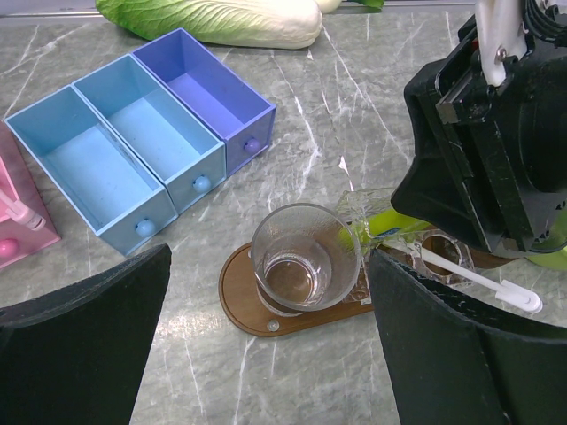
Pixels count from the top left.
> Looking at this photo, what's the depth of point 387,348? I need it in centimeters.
Roughly 12.1 cm.
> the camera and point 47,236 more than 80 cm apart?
no
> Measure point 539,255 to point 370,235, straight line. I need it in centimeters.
It's about 23.9 cm.
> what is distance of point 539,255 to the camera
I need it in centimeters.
Looks like 39.5 cm.
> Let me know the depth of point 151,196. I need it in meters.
Estimated at 0.325 m.
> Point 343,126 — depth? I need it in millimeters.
482 mm or so.
